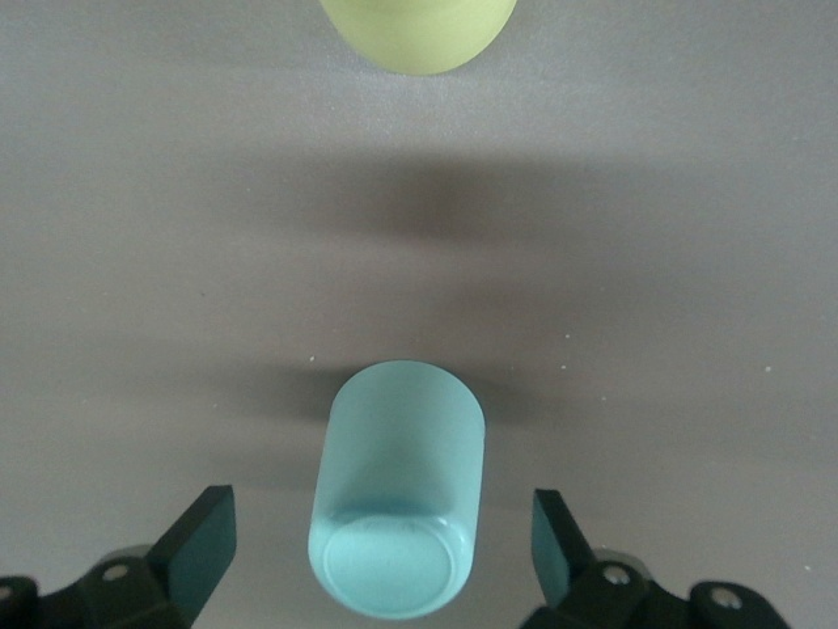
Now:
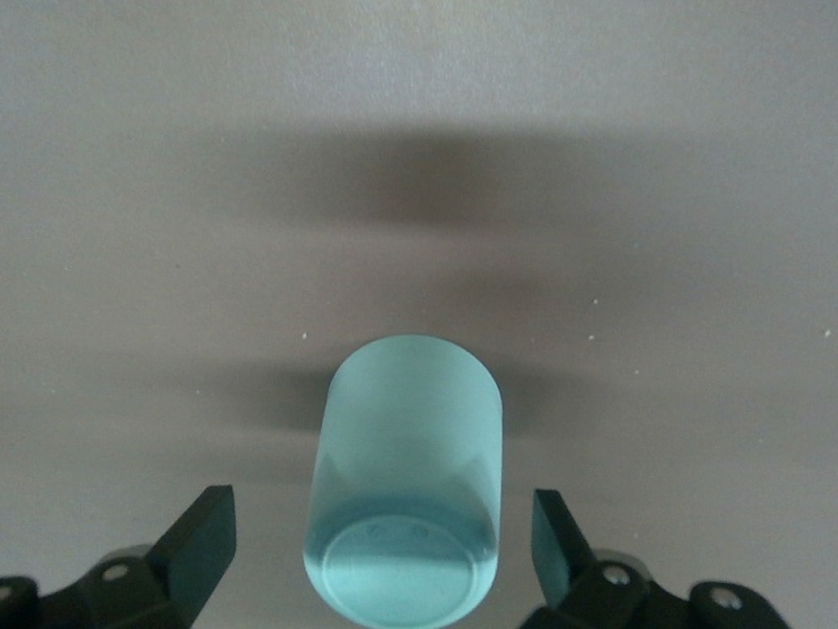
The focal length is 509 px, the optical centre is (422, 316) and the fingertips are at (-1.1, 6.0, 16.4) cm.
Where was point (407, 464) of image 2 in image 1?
[399, 473]
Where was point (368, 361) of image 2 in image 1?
[367, 383]
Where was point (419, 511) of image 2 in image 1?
[408, 513]
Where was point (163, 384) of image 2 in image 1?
[181, 388]
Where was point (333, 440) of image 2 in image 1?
[335, 451]
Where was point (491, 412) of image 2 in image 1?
[475, 429]
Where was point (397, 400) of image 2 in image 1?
[392, 419]
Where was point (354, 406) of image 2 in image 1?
[353, 424]
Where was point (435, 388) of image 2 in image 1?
[425, 409]
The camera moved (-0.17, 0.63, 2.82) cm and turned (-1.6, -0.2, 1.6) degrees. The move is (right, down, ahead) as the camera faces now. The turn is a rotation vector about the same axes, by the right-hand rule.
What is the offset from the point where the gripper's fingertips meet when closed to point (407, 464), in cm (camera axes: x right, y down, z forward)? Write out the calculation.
Match in image 1: (399, 473)
Lens distortion: small
With the camera's turn undone = (399, 473) rotated by (1.6, 0.2, -1.6) degrees = (405, 458)
Disparity in y = 458 - 464 = -6 px, too small to triangulate
Estimated depth ≈ 14.4 cm
Right of the camera = (x - centre x) * depth / focal length = (407 - 422) * 14.4 / 509 = -0.4 cm
Down from the camera = (y - centre y) * depth / focal length = (464 - 316) * 14.4 / 509 = 4.2 cm
Offset = (right, down, depth) - fingertips = (-0.4, 4.2, 14.4) - (-1.1, 6.0, 16.4) = (0.7, -1.8, -2.0) cm
Between the fingers? no
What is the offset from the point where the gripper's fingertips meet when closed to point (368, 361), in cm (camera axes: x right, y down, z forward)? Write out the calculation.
Match in image 1: (367, 383)
Lens distortion: small
With the camera's turn undone = (367, 383) rotated by (1.6, 0.2, -1.6) degrees = (371, 370)
Disparity in y = 370 - 361 = 9 px, too small to triangulate
Estimated depth ≈ 20.0 cm
Right of the camera = (x - centre x) * depth / focal length = (368 - 422) * 20.0 / 509 = -2.1 cm
Down from the camera = (y - centre y) * depth / focal length = (361 - 316) * 20.0 / 509 = 1.8 cm
Offset = (right, down, depth) - fingertips = (-2.1, 1.8, 20.0) - (-1.1, 6.0, 16.4) = (-1.0, -4.2, 3.6) cm
Between the fingers? no
